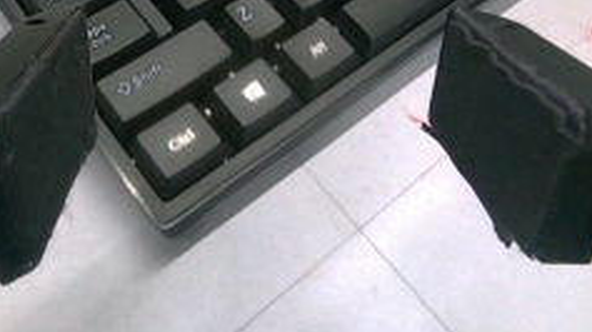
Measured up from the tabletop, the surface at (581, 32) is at 0.00 metres.
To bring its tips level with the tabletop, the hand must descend 0.05 metres.
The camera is 0.14 metres above the tabletop.
